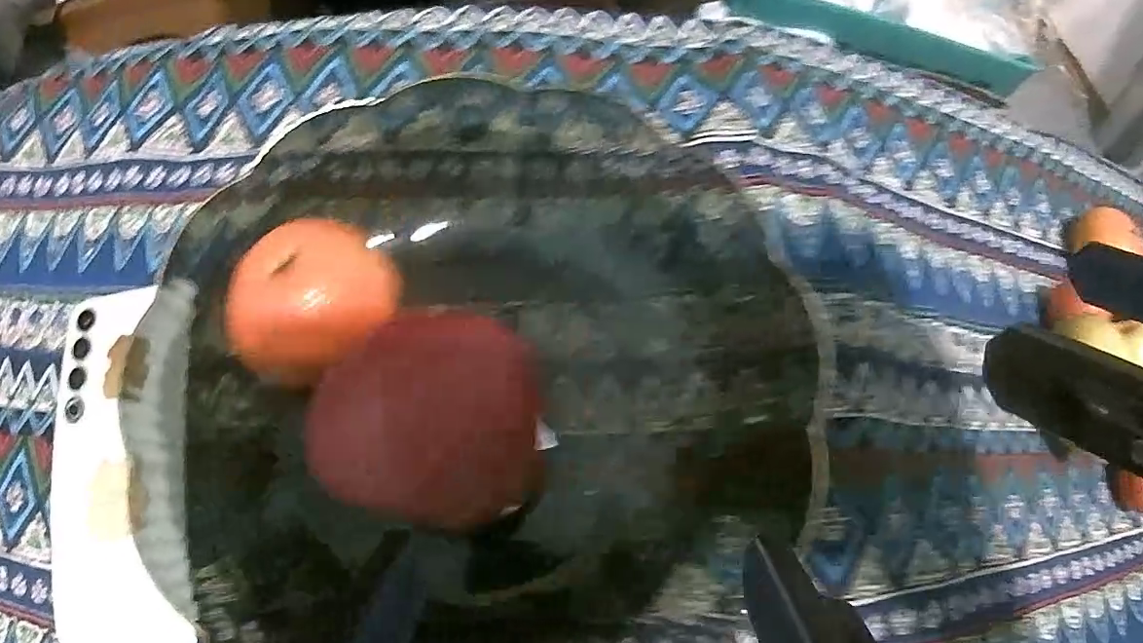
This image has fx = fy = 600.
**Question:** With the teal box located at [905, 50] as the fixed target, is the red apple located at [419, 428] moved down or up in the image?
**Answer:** Up

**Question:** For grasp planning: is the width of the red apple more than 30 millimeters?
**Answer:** Yes

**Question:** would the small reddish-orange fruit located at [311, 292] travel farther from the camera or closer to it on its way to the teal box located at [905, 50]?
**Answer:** Farther

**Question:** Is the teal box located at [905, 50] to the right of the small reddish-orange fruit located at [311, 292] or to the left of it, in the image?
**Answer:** Right

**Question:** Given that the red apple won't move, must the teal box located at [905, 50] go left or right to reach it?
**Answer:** Left

